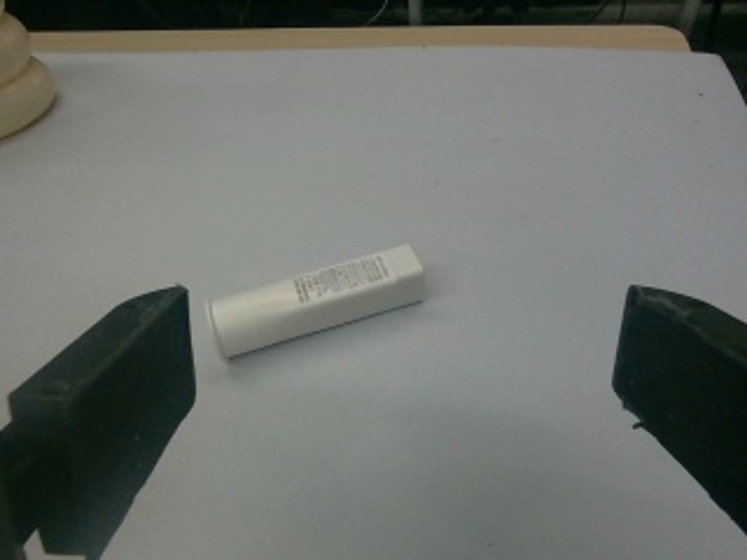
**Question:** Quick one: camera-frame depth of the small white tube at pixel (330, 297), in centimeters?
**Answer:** About 20.0 centimeters from the camera.

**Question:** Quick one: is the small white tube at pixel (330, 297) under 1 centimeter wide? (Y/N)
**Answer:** N

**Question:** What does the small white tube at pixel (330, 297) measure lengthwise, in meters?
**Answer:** My estimate is 0.084 meters.

